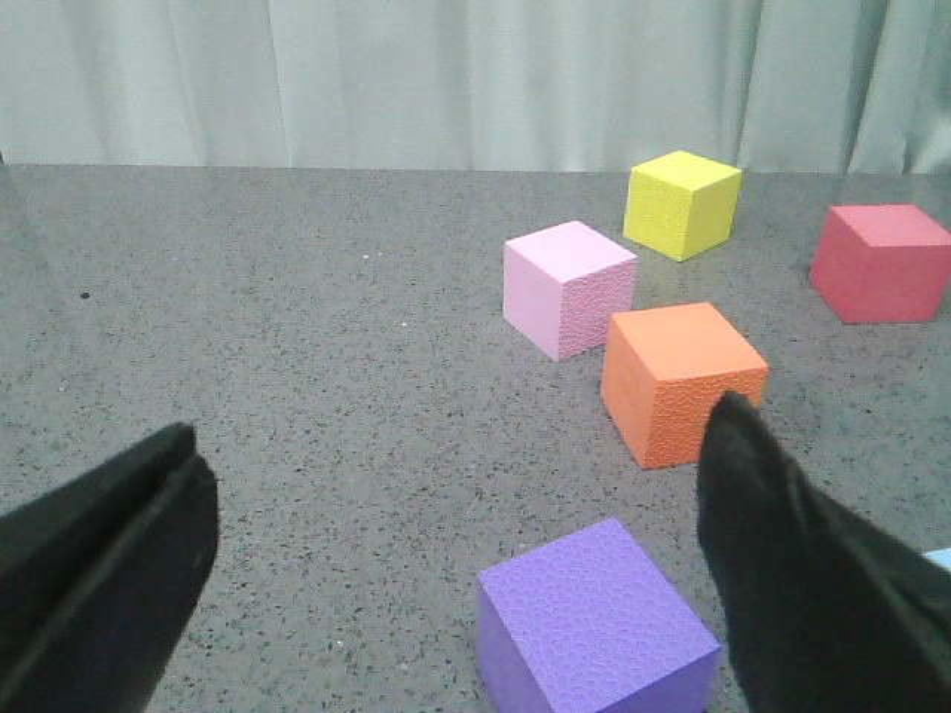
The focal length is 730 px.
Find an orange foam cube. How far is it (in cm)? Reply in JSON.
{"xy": [672, 357], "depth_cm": 36.4}
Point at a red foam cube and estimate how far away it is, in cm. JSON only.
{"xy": [883, 256], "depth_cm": 46.8}
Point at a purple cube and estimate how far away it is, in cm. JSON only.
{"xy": [586, 632], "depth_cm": 24.1}
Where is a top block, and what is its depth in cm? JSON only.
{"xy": [681, 193], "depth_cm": 54.3}
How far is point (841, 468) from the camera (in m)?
0.39
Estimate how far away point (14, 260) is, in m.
0.57
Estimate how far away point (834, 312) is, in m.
0.51
